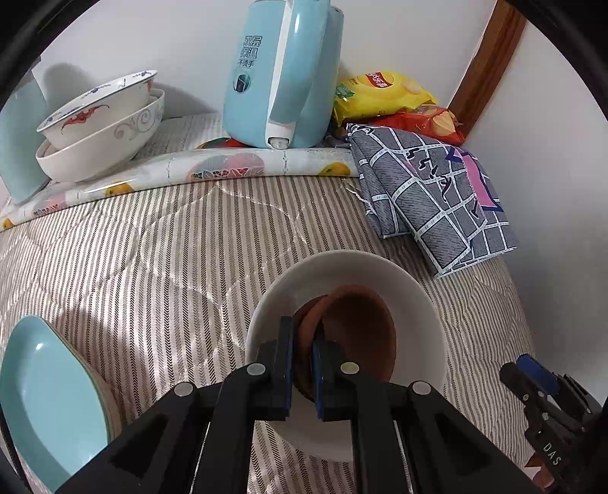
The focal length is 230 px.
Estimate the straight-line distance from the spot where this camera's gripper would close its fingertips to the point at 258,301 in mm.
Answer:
56

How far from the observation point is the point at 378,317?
0.125m

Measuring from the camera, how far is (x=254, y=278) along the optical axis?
185 mm

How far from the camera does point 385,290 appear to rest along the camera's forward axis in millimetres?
149

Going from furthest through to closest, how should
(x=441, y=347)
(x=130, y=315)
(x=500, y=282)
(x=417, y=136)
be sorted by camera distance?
(x=500, y=282), (x=417, y=136), (x=130, y=315), (x=441, y=347)

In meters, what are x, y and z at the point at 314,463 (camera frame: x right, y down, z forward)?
(0.010, 0.141, 0.121)

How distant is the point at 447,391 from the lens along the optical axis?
6.46 inches

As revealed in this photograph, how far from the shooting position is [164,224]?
190mm

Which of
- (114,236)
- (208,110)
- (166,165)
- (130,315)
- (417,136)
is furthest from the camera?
(208,110)

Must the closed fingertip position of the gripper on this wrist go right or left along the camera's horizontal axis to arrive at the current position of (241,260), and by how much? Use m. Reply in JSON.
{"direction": "left", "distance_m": 0.049}

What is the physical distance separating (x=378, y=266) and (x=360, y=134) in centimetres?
16.1

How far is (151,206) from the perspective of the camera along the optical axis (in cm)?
19.7

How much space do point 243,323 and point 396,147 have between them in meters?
0.240

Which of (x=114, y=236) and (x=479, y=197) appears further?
(x=479, y=197)

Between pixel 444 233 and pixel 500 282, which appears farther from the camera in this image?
pixel 500 282

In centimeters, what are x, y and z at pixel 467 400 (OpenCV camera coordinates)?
(17.0, 13.8, 16.1)

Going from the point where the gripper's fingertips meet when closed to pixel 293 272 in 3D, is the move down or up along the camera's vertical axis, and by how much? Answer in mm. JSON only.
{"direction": "up", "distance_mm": 31}

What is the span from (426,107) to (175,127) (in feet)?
1.265

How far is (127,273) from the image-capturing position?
0.528ft

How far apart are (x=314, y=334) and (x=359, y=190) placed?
0.699 feet

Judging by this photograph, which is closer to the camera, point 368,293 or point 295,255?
point 368,293

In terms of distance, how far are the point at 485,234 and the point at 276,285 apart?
0.322 meters

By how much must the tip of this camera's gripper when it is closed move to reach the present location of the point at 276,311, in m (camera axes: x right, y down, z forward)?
(-0.013, -0.010, -0.009)

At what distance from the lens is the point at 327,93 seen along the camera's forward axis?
224mm

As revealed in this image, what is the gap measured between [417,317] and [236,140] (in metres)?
0.277

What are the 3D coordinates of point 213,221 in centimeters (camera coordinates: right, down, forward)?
(-8.0, -4.0, 20.4)

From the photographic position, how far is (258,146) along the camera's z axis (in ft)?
0.820
